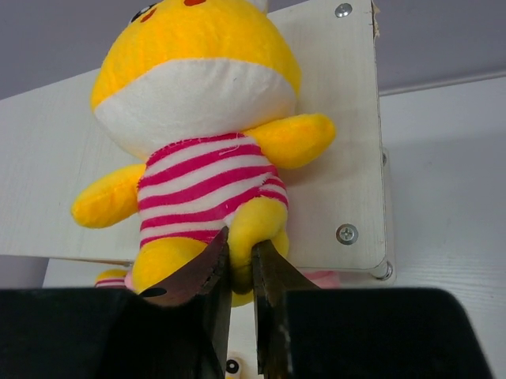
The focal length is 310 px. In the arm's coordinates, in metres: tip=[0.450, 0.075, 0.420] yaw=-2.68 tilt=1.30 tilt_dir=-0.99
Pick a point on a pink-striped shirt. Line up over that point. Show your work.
Pink-striped shirt: at (195, 181)
Where the gripper would land: (243, 232)
Gap right in the picture ≈ -0.015 m
Gap up in the picture ≈ 0.021 m
Picture right, in the arm's axes = (cos(yaw), sin(yaw)) = (cos(-2.68), sin(-2.68)) = (-0.895, -0.445)
Picture up, in the arm's axes = (-sin(yaw), cos(yaw)) = (0.445, -0.895)
Move = gap right * picture right + gap up * picture up = -0.015 * (-0.895, -0.445) + 0.021 * (0.445, -0.895) = (0.023, -0.012) m
New position = tip + move = (0.450, 0.075) + (0.023, -0.012) = (0.473, 0.063) m
Distance to move = sqrt(0.023^2 + (-0.012)^2) = 0.026 m
Lined up already (within 0.02 m)? 0.026 >= 0.02, so no
